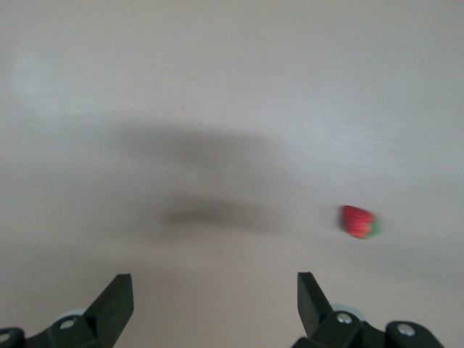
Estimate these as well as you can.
the strawberry forward distance from tips along the approach axis (inches) ... 5
sideways offset of the strawberry from fingertips (inches) ... right: 6
